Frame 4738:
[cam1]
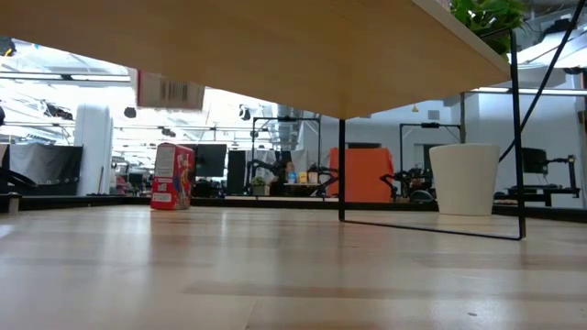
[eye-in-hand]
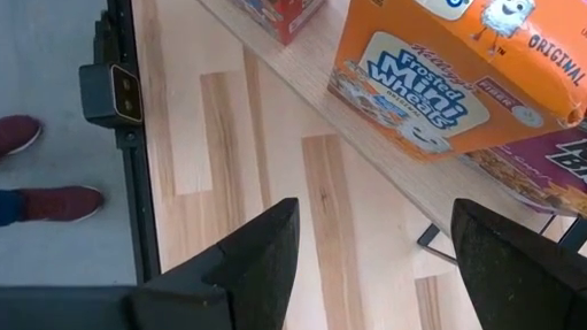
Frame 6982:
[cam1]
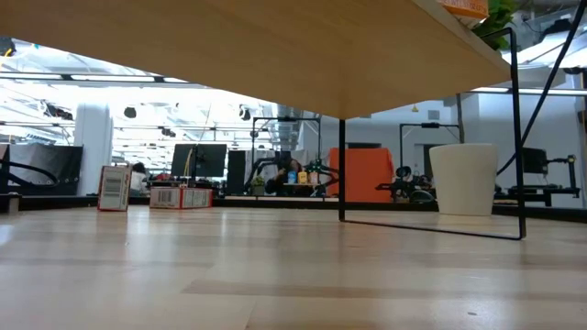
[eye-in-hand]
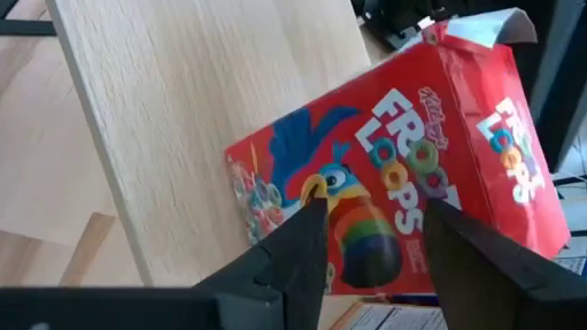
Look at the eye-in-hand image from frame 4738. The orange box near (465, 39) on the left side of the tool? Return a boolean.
False
